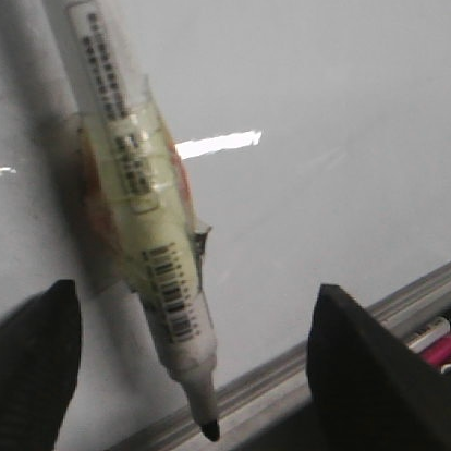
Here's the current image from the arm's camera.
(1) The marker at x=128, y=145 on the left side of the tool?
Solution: yes
